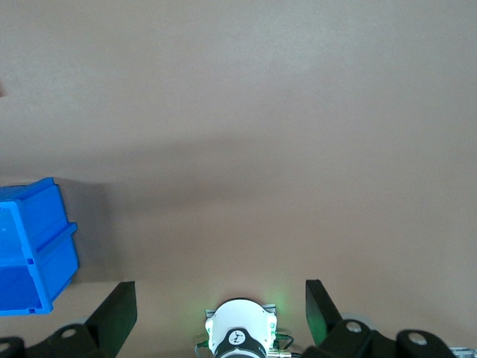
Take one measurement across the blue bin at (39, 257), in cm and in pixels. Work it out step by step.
True span ≈ 27.3 cm
Opposite edges: (39, 181), (39, 313)
Apparent span = 313 − 181 = 132 px
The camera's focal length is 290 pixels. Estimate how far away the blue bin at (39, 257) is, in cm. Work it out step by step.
Depth = focal length × true span / apparent span = 290 × 27.3 / 132 = 60.0 cm
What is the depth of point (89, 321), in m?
0.114
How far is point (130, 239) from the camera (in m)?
0.702
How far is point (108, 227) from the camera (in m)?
0.694
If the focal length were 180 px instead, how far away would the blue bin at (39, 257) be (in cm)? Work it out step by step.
Depth = focal length × true span / apparent span = 180 × 27.3 / 132 = 37.2 cm
